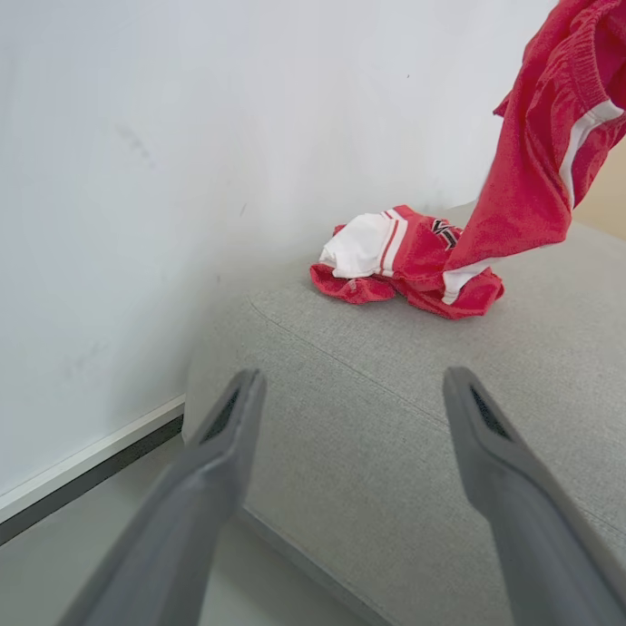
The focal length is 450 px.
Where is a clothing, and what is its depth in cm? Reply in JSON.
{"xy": [385, 252], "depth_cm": 44.4}
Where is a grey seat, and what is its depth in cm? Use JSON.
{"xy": [579, 350], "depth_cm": 45.6}
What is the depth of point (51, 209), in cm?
37.3
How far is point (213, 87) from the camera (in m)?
0.451
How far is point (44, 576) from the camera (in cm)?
48.0
